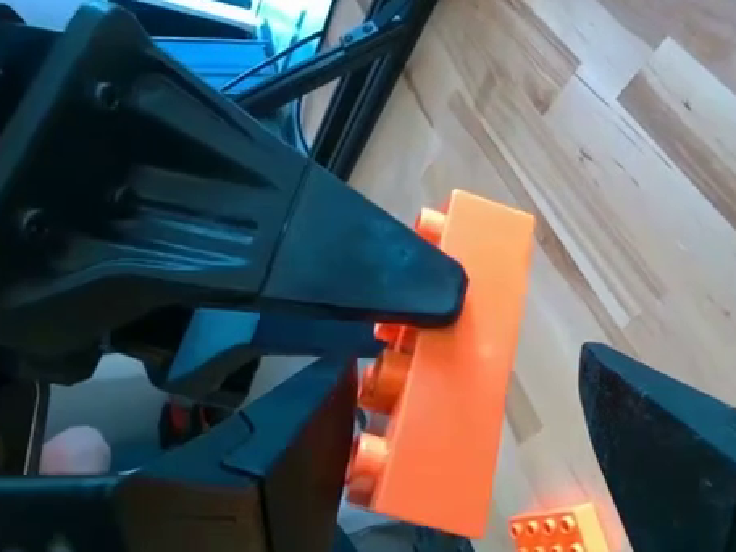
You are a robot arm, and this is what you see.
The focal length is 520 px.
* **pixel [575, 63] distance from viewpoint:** 34 centimeters
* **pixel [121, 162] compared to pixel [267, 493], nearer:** Pixel [267, 493]
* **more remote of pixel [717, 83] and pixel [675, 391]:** Pixel [717, 83]
